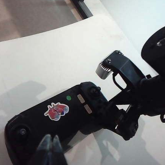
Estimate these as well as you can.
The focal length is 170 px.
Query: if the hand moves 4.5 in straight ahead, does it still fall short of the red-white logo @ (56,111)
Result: yes
